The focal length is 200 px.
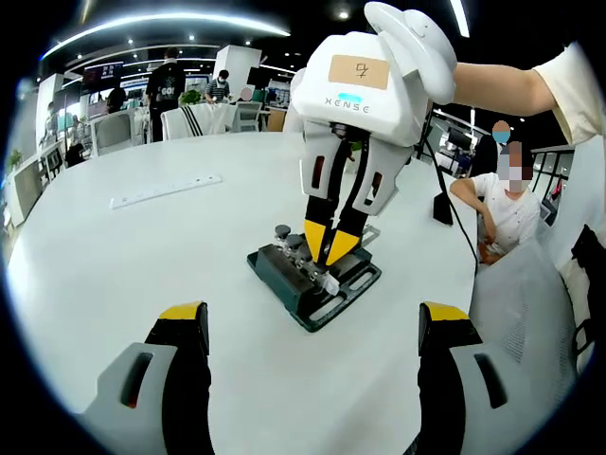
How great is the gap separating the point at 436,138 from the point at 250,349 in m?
5.066

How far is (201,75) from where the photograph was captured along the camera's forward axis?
3.472m

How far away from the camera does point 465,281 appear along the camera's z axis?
29.8 centimetres

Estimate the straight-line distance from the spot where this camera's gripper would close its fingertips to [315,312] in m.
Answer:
0.105

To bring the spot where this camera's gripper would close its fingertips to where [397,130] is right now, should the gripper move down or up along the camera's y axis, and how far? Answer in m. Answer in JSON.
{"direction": "up", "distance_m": 0.096}

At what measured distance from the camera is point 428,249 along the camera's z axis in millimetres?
368

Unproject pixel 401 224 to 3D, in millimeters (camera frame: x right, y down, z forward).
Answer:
(215, 3, 437)

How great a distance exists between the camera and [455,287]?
0.279 meters

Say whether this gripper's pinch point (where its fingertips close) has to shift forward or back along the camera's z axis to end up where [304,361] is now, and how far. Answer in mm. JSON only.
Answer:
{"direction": "forward", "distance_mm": 42}

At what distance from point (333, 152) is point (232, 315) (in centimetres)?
18.7

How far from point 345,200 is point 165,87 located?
6.214ft

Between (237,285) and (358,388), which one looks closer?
(358,388)

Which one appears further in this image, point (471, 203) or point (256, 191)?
point (471, 203)

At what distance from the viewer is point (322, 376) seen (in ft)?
0.479

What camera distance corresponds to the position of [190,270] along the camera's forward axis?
0.716ft

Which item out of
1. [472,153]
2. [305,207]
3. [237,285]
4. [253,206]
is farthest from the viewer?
[472,153]

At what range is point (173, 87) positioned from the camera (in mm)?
1167

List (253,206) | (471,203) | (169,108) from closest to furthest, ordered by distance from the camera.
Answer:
(253,206)
(471,203)
(169,108)

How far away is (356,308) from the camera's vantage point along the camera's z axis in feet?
0.737

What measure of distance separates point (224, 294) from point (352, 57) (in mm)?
239

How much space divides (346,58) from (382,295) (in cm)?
26.5

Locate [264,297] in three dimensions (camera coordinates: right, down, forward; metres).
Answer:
(-0.053, 0.086, 0.215)

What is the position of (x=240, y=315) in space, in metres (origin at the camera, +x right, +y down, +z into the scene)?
(-0.074, 0.098, 0.187)

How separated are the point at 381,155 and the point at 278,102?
470.3 centimetres

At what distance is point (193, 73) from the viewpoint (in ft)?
11.011

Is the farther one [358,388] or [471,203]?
[471,203]

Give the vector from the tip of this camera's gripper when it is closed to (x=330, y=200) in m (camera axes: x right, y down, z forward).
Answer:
(0.013, -0.077, 0.049)
